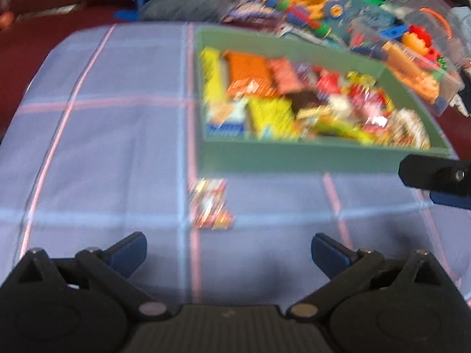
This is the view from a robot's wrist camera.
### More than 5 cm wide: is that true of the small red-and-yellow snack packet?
No.

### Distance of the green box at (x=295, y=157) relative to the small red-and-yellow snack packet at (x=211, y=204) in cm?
9.6

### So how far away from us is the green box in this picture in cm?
25.2

